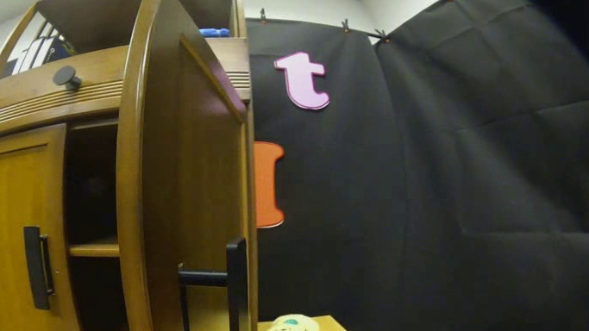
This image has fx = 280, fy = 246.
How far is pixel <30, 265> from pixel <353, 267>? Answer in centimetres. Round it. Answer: Looks like 106 cm.
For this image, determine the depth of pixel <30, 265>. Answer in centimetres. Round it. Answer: Maybe 24 cm.
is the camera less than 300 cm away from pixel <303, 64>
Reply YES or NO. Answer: YES
